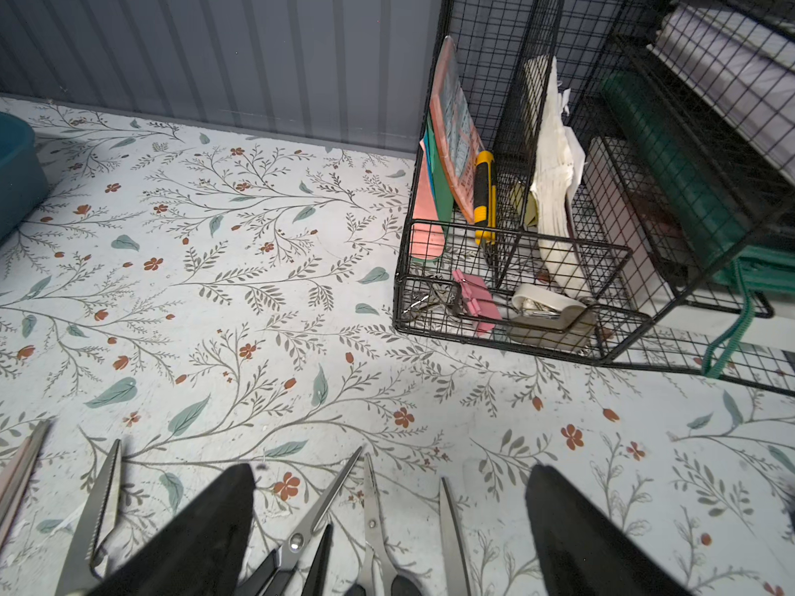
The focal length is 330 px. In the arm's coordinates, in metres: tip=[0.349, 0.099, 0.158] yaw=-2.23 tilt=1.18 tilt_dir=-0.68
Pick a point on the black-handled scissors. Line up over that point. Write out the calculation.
Black-handled scissors: pixel (272, 576)
Spot straight below the gripper: (382, 547)
Error right in the image ≈ -0.063 m
Error up in the image ≈ -0.013 m
Image right, in the arm's axes = (cos(yaw), sin(yaw)) = (cos(-2.23), sin(-2.23)) = (-0.612, -0.790)
Image up, in the arm's axes = (-sin(yaw), cos(yaw)) = (0.790, -0.612)
Move = error right × image right + error up × image up = -0.063 × (-0.612, -0.790) + (-0.013) × (0.790, -0.612) = (0.028, 0.058) m
Goal = tip + move = (0.349, 0.099) + (0.028, 0.058) = (0.377, 0.157) m
Distance to move = √(0.028² + 0.058²) = 0.064 m
Lined up to begin with (within 0.02 m)? 0.064 ≥ 0.02, so no
